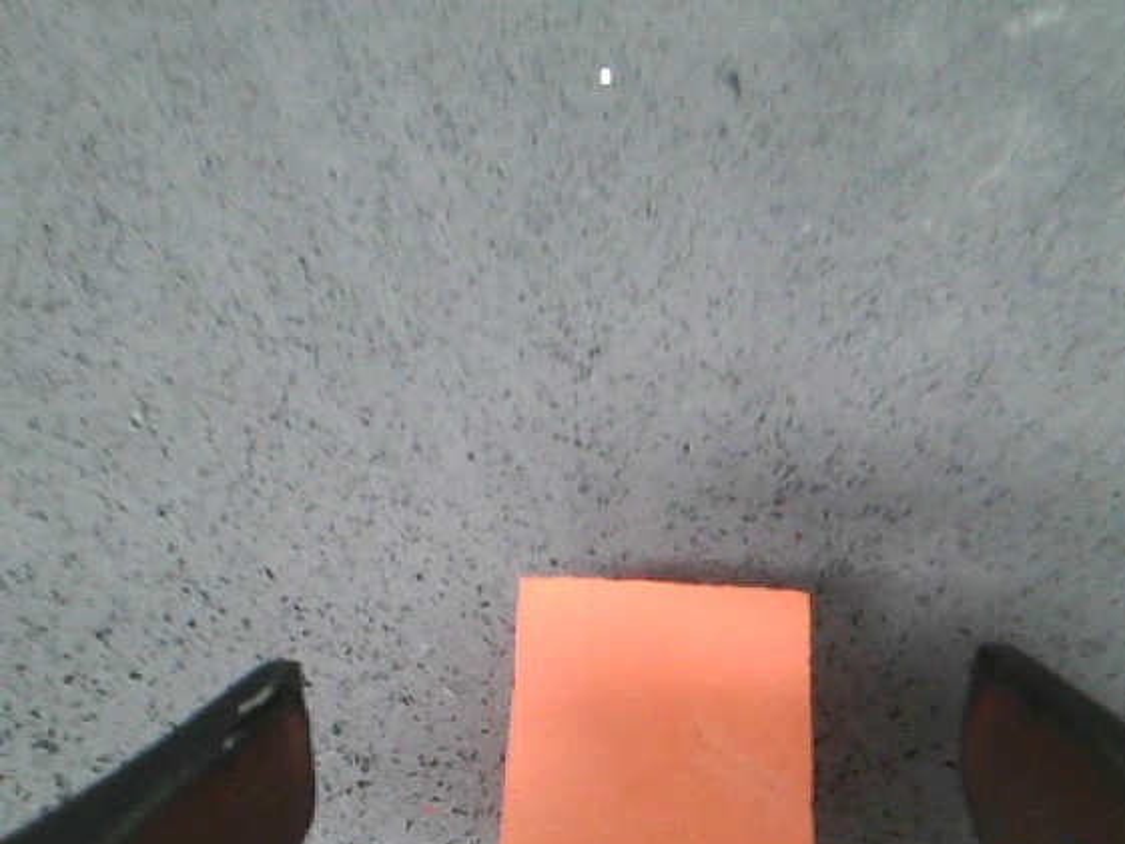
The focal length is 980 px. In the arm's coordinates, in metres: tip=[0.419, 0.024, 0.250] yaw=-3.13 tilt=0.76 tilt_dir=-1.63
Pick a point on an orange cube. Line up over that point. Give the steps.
Orange cube: pixel (656, 792)
Spot straight below the gripper: (637, 785)
Error right in the picture ≈ 0.004 m
Error up in the picture ≈ -0.001 m
Picture right, in the arm's axes = (cos(yaw), sin(yaw)) = (cos(-3.13), sin(-3.13)) = (-1.000, -0.012)
Picture up, in the arm's axes = (-sin(yaw), cos(yaw)) = (0.012, -1.000)
Move = error right × picture right + error up × picture up = 0.004 × (-1.000, -0.012) + (-0.001) × (0.012, -1.000) = (-0.004, 0.001) m
Goal = tip + move = (0.419, 0.024) + (-0.004, 0.001) = (0.415, 0.025) m
Length of the move = √((-0.004)² + 0.001²) = 0.004 m
Lined up before the move (within 0.02 m)? 0.004 < 0.02, so yes
